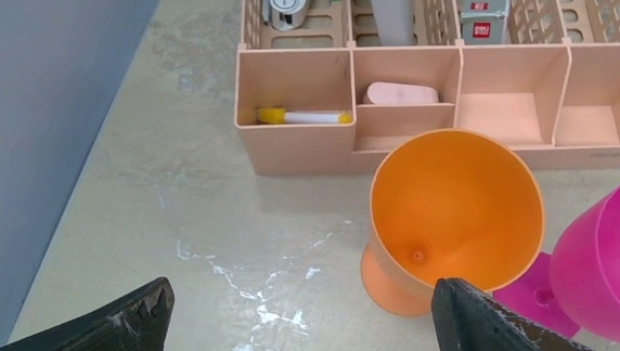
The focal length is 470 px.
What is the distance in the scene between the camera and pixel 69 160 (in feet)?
1.42

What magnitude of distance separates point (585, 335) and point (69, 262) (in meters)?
0.42

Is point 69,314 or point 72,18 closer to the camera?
point 69,314

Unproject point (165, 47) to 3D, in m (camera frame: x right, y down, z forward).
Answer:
(-0.138, -0.122, 0.464)

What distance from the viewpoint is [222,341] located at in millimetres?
358

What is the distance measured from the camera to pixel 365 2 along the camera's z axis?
18.45 inches

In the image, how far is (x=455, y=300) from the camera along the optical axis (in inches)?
4.97

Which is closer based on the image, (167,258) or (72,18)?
(167,258)

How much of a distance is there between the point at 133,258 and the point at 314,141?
0.18 m

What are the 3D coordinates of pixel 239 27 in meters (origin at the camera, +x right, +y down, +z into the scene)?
(-0.068, -0.143, 0.468)

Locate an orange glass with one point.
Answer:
(455, 209)

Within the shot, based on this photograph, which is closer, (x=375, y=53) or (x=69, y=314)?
(x=375, y=53)

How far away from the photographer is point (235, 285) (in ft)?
1.23

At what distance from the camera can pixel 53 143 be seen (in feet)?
1.35

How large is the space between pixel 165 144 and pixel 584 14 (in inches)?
16.42

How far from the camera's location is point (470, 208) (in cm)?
27.6

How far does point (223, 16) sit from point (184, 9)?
0.134 ft

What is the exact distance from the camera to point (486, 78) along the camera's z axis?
1.236 feet
